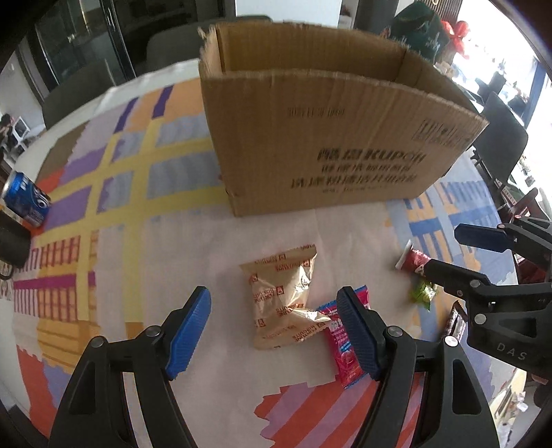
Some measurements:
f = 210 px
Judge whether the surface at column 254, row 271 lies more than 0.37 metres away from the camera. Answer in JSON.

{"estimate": false}

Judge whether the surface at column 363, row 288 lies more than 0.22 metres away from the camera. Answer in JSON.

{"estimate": false}

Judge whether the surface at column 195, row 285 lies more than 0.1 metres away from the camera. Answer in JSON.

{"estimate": true}

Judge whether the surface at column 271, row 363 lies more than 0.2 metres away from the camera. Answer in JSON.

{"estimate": false}

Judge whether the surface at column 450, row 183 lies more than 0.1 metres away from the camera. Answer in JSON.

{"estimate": true}

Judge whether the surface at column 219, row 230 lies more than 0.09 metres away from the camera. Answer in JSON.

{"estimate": true}

